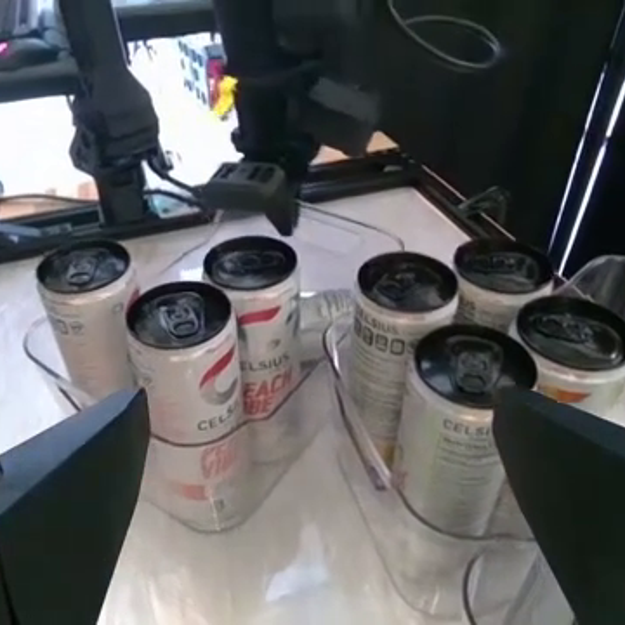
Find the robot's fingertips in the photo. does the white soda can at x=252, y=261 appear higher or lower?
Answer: The white soda can at x=252, y=261 is higher in the photo.
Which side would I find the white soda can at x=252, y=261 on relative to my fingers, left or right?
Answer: Left, I think.
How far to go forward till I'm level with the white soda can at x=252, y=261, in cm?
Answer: I'd say 22.1 cm.
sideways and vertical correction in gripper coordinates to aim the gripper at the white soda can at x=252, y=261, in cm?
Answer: Go 2.3 cm to the left and 3.0 cm down.
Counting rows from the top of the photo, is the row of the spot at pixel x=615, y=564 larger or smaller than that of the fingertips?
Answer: The row number is larger for the spot at pixel x=615, y=564.
